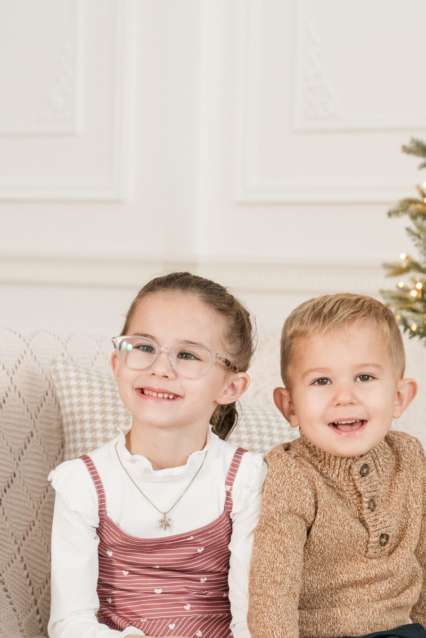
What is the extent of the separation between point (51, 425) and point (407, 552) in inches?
26.2

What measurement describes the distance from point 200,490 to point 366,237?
5.19ft

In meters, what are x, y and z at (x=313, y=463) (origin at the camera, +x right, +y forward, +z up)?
(0.15, 1.79, -0.22)

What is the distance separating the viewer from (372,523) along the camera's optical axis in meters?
1.76

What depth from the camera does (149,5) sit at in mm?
3433

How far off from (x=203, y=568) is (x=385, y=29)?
193cm

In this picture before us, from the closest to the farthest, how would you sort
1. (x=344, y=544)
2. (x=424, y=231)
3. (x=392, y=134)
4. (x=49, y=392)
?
(x=344, y=544) → (x=49, y=392) → (x=424, y=231) → (x=392, y=134)

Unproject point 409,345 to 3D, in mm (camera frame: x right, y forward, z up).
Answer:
(385, 2285, -52)

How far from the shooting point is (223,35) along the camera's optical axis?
11.5ft

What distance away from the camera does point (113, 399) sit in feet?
6.56

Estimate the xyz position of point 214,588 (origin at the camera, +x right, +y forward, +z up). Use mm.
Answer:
(2, 1754, -411)

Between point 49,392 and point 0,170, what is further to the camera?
point 0,170

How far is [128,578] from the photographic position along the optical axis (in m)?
1.74

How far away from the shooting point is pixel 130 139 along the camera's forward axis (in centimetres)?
344

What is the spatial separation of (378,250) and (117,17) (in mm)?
1025

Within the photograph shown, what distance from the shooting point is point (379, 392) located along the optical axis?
1747 millimetres

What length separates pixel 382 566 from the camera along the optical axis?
1.74 m

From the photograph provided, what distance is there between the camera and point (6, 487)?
1.94m

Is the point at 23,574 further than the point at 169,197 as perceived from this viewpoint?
No

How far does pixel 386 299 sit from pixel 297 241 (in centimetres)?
82

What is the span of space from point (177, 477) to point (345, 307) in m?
0.36

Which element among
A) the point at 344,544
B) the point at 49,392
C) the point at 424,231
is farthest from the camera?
the point at 424,231

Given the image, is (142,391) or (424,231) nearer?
(142,391)
